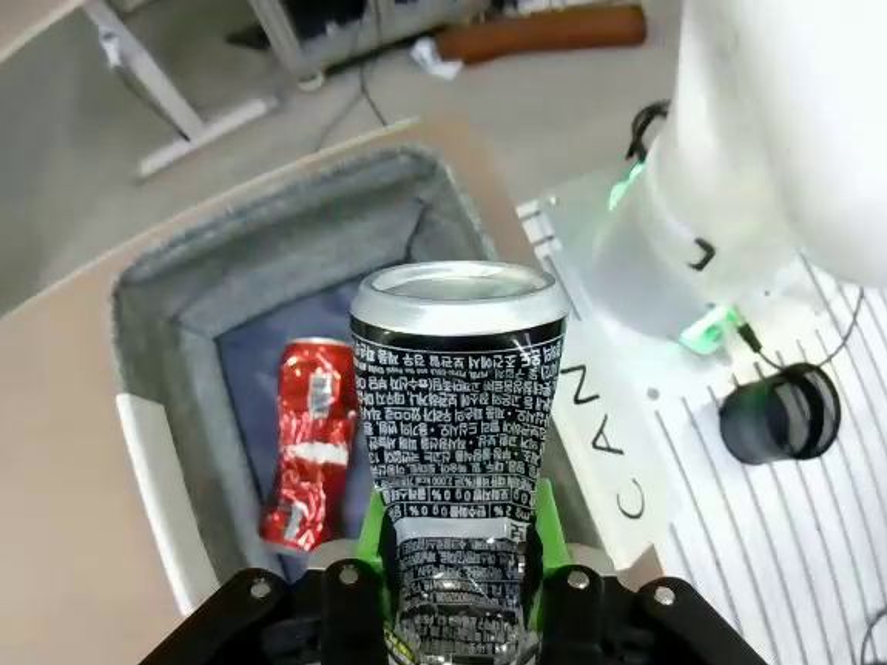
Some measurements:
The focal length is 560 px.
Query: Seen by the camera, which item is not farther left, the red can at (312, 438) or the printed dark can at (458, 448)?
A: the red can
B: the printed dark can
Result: B: the printed dark can
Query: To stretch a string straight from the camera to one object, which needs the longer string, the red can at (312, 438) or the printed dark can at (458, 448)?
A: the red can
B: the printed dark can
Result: A: the red can
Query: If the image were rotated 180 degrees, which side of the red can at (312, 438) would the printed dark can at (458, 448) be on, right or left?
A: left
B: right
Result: A: left
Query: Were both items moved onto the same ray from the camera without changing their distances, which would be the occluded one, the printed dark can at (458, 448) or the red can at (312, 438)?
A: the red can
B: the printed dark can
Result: A: the red can
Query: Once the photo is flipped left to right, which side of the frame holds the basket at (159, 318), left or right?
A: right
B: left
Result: A: right
